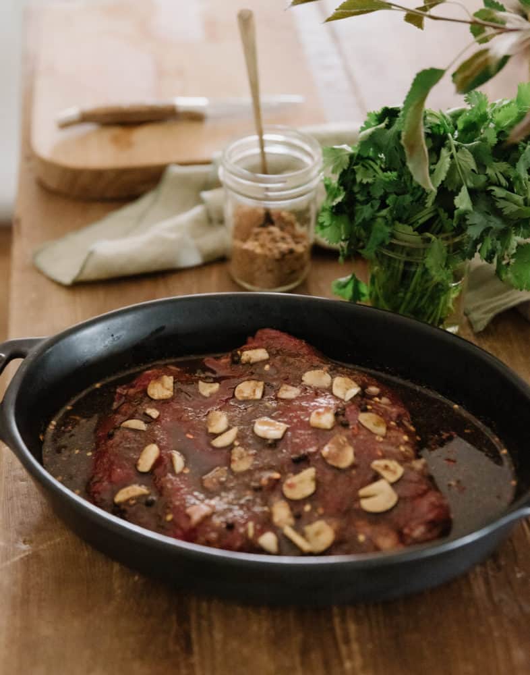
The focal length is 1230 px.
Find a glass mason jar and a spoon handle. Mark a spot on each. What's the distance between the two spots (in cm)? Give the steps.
Glass mason jar: pixel (270, 207), depth ≈ 93.4 cm
Spoon handle: pixel (252, 73), depth ≈ 90.0 cm
Gap in the image plane ≈ 9.6 cm
Depth gap = 93.4 - 90.0 = 3.4 cm
Distance = √(gap in the image plane² + depth gap²) = √(9.6² + 3.4²) = 10.2 cm
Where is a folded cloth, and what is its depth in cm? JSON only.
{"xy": [157, 226], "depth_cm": 99.3}
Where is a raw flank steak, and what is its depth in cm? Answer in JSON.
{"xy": [266, 455], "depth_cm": 75.8}
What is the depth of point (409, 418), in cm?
79.3
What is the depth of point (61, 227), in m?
1.03
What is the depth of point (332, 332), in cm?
83.5
